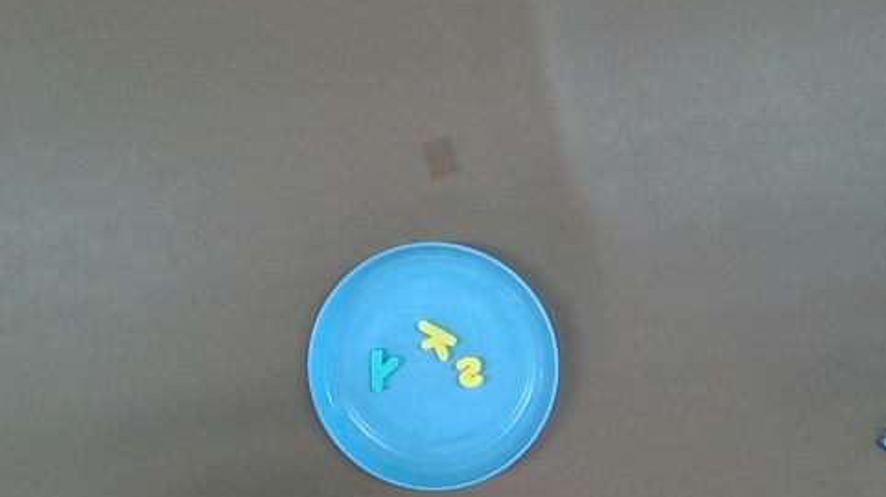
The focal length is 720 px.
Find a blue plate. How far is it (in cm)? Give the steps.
Location: (343, 422)
Edge pixels: (308, 366), (559, 366)
Size in the image = 559 - 308 = 251 px
True size ≈ 19.9 cm
Distance from the camera = focal length * true size / size in the image = 720 * 19.9 / 251 = 57.1 cm
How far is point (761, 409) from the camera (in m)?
0.583
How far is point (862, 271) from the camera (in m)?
0.576
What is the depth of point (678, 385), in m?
0.584
